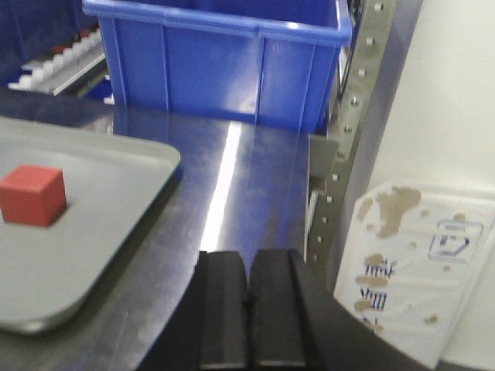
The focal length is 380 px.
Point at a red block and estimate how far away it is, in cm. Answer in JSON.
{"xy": [33, 200], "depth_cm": 30.4}
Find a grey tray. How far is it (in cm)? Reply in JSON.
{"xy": [52, 264], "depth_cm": 28.7}
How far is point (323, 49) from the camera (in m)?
0.470
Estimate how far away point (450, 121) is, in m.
0.726
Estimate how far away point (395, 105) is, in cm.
72.5
